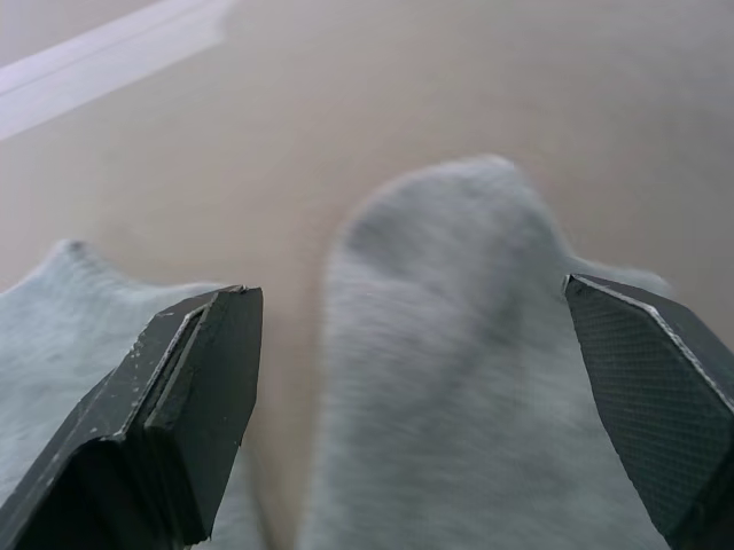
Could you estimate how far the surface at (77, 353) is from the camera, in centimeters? Roughly 13.2 centimeters from the viewpoint.
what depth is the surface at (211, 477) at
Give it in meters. The depth is 0.068 meters.
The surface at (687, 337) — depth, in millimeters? The depth is 67 millimeters.
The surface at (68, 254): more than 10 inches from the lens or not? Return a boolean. False
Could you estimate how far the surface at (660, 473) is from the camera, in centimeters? About 6.8 centimeters from the camera.
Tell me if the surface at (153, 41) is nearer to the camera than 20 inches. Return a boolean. True
